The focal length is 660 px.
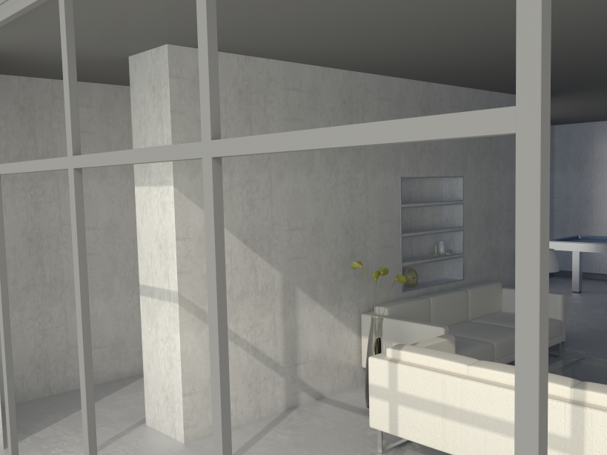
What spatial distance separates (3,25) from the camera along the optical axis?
3.49 m

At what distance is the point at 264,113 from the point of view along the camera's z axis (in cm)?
455

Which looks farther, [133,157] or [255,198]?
[255,198]

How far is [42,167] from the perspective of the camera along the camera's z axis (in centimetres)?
287

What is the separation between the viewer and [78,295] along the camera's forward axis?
2683 mm

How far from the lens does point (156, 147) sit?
2.16 m

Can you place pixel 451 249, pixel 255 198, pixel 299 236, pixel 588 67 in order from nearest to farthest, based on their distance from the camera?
pixel 255 198 → pixel 299 236 → pixel 588 67 → pixel 451 249

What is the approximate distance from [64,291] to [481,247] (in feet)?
12.7

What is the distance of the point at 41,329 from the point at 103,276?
0.65 meters

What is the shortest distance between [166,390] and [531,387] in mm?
3444

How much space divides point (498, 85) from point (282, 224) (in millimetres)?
2727

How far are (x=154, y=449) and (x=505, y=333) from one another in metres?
2.93

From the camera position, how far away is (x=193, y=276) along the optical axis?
4192 millimetres

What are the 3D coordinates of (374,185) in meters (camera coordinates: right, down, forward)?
(0.58, -0.34, 5.35)

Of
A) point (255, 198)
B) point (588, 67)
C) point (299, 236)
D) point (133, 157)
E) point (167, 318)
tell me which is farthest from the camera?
point (588, 67)

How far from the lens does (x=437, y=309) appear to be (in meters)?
5.58

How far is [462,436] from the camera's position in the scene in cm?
346

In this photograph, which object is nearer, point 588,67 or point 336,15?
point 336,15

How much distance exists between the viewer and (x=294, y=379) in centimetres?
482

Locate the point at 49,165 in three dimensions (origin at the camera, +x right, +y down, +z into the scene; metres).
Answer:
(-1.08, -0.26, 2.81)

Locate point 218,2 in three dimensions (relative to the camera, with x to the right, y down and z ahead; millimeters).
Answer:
(-403, -1064, 3140)

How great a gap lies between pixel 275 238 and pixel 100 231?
1718mm
